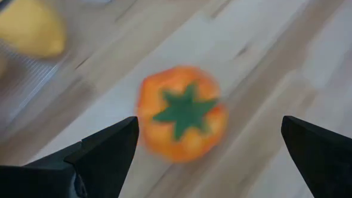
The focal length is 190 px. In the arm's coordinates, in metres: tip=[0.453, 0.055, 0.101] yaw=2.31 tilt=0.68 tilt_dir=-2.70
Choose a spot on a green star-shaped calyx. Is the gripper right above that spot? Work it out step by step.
Green star-shaped calyx: pixel (180, 112)
Where the gripper would land: (195, 132)
Error right in the image ≈ -0.012 m
Error up in the image ≈ 0.015 m
Image right, in the arm's axes = (cos(yaw), sin(yaw)) = (cos(2.31), sin(2.31)) = (-0.674, 0.739)
Image up, in the arm's axes = (-sin(yaw), cos(yaw)) = (-0.739, -0.674)
Move = error right · image right + error up · image up = -0.012 · (-0.674, 0.739) + 0.015 · (-0.739, -0.674) = (-0.003, -0.019) m
New position = tip + move = (0.453, 0.055) + (-0.003, -0.019) = (0.450, 0.036) m
Length of the move = √((-0.003)² + (-0.019)²) = 0.019 m
Lined up (within 0.02 m)? 0.019 < 0.02, so yes
